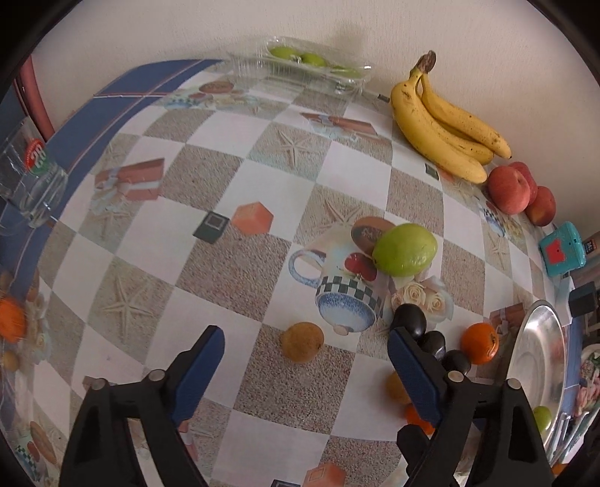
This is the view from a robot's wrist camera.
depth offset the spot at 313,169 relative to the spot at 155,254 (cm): 4.9
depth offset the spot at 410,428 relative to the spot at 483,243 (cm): -10.9
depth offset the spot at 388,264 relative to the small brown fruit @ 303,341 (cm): 2.3
